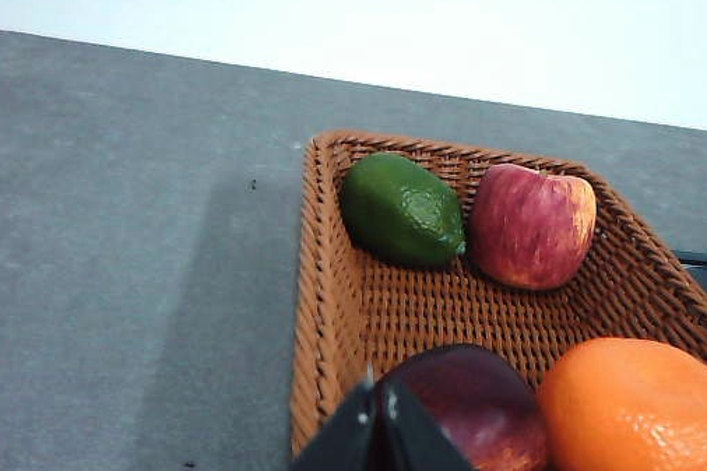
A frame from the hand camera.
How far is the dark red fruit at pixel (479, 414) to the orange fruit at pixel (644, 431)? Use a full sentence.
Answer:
Going straight from the dark red fruit at pixel (479, 414) to the orange fruit at pixel (644, 431) covers 5.9 centimetres.
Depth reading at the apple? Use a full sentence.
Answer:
In this image, the depth of the apple is roughly 34.1 centimetres.
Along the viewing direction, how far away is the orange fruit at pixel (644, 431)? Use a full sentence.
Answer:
The camera is separated from the orange fruit at pixel (644, 431) by 21.6 centimetres.
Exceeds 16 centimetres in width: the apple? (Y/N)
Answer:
N
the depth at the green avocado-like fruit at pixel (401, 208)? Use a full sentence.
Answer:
Along the camera's viewing axis, the green avocado-like fruit at pixel (401, 208) is 35.2 centimetres out.
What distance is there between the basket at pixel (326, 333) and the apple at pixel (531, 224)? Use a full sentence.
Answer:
The apple lies at a distance from the basket of about 15.6 centimetres.
